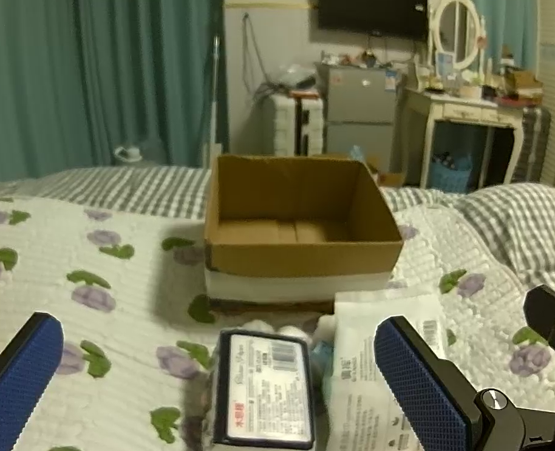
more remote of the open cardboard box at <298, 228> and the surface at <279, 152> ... the surface at <279, 152>
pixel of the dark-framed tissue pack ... <265, 396>
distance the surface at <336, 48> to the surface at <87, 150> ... 1.68 m
